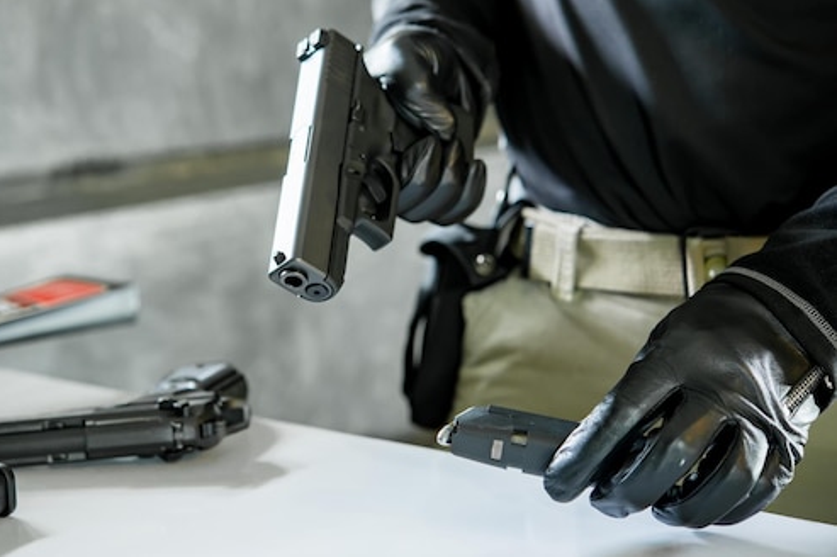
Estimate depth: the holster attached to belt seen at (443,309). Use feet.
5 feet
